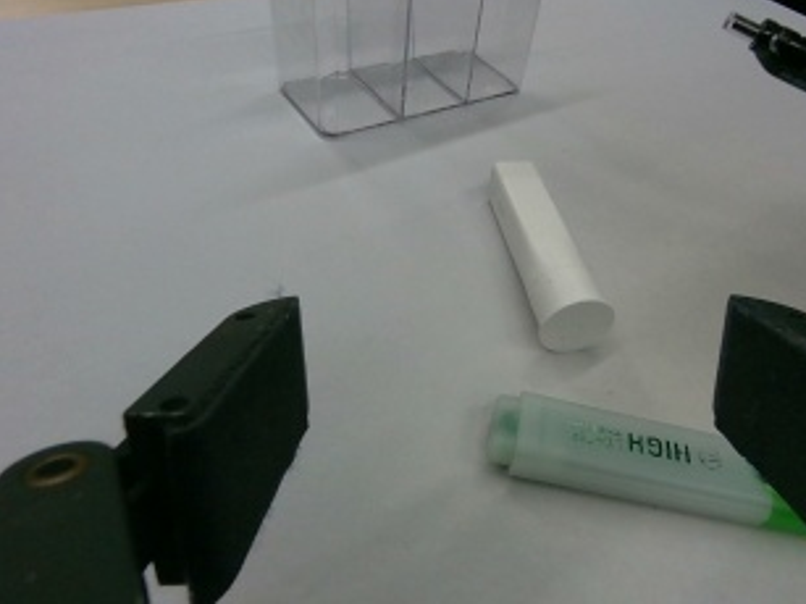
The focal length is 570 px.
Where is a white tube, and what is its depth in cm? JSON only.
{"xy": [573, 313], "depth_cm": 19.1}
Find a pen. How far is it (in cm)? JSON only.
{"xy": [804, 64], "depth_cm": 18.9}
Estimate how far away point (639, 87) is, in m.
0.362
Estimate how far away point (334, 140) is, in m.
0.277
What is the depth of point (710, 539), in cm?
16.4
